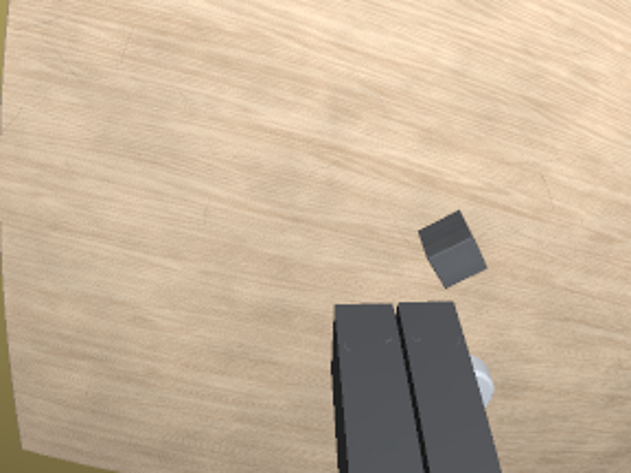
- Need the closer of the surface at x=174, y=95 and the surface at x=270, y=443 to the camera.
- the surface at x=174, y=95
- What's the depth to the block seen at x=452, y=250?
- 34.8 cm
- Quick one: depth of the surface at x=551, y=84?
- 31.5 cm
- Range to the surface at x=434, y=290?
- 41.2 cm
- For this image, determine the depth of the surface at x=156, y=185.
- 34.4 cm
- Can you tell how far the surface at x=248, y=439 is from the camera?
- 52.1 cm
